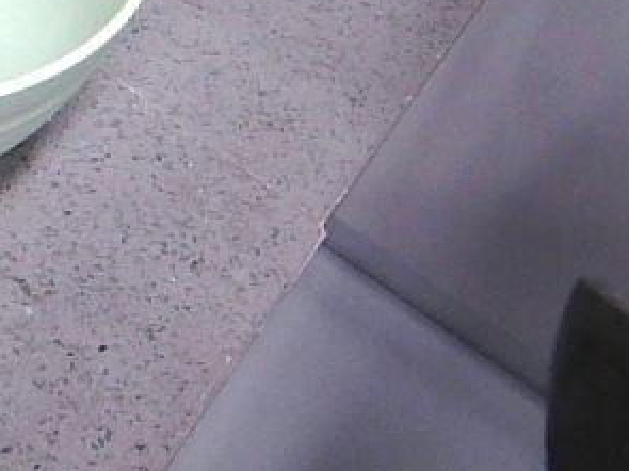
Input: From this vantage point, how far off is the point at 24,427?
1: 54.5cm
2: 31.0cm
3: 95.6cm
Output: 2
Input: please estimate depth for the point at 231,103
1: 11.1cm
2: 42.0cm
3: 21.6cm
4: 5.7cm
Output: 2
Input: Give me the depth of the point at 480,207.
1: 1270.6cm
2: 265.0cm
3: 121.0cm
4: 580.3cm
Output: 3
